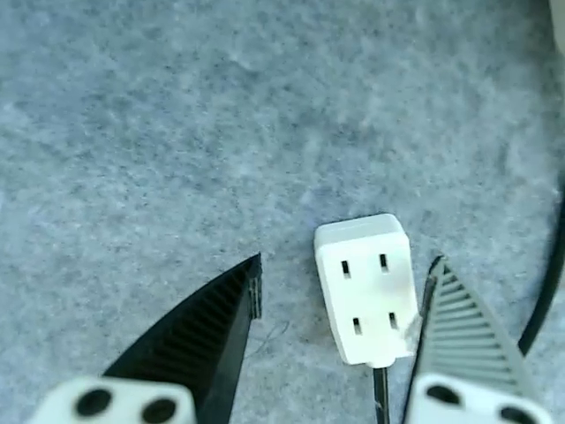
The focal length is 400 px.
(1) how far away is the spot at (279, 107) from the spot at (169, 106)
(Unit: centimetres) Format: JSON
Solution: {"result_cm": 3.4}
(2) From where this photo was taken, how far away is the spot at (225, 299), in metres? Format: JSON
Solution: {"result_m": 0.109}
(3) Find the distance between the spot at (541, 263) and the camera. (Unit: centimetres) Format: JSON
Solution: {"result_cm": 14.7}
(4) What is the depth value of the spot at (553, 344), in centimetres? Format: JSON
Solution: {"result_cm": 16.1}
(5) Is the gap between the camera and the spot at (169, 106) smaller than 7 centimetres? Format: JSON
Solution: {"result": false}
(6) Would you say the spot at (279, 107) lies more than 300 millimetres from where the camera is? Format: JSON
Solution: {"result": false}
